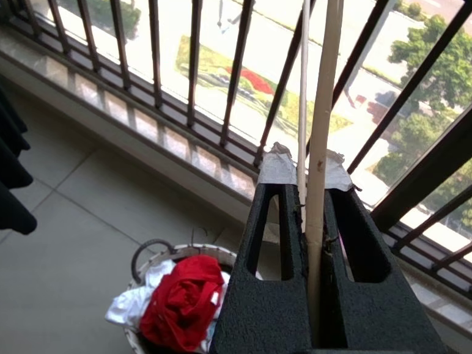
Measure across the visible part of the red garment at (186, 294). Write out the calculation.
Physical size ≈ 22.3 cm
Opposite edges: (165, 346), (204, 255)
Size in the image = sqrt((204 - 165)^2 + (346 - 255)^2) = 99 px
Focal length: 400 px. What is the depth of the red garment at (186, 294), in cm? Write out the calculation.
Distance = focal length * physical size / size in the image = 400 * 22.3 / 99 = 90.1 cm
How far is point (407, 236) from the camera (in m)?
1.137
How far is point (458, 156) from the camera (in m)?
0.870
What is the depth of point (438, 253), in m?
1.156
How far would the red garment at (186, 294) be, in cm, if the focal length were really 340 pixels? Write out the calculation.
Distance = focal length * physical size / size in the image = 340 * 22.3 / 99 = 76.6 cm
